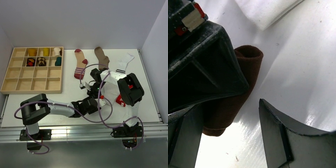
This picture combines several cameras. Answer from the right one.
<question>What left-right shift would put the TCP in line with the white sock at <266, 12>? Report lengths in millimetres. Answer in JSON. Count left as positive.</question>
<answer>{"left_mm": -34}</answer>
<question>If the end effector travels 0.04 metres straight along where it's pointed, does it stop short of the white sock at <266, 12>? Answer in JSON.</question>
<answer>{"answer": true}</answer>
